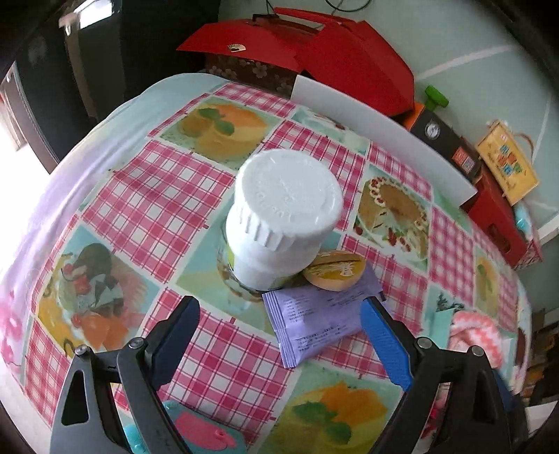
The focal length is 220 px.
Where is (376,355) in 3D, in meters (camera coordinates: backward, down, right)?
(-0.166, 0.108, 0.092)

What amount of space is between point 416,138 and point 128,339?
468 mm

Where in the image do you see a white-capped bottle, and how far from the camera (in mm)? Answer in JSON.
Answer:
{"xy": [280, 223], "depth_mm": 85}

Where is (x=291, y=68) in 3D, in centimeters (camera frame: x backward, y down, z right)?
(-29.5, -30.9, 2.4)

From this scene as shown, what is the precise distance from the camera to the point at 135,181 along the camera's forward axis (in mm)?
181

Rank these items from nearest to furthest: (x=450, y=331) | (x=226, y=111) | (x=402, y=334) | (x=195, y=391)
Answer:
(x=402, y=334)
(x=195, y=391)
(x=450, y=331)
(x=226, y=111)

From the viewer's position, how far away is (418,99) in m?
0.421

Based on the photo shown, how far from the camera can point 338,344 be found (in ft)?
0.542

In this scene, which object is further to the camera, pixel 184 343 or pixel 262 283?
pixel 262 283

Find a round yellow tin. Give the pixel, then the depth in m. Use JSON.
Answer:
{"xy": [334, 270], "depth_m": 0.157}

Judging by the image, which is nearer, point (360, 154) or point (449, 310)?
point (449, 310)

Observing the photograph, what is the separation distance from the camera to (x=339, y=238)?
0.685 ft

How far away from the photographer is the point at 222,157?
0.216 metres

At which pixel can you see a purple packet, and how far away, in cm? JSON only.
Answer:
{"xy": [314, 321], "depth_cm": 15.3}

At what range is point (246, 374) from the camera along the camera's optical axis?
0.143 metres

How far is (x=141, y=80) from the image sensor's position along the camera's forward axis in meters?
0.350

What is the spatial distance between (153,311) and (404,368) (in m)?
0.173

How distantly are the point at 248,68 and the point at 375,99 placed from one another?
33.2 centimetres

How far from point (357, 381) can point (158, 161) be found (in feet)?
0.976

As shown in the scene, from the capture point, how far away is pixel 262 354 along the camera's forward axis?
0.498ft
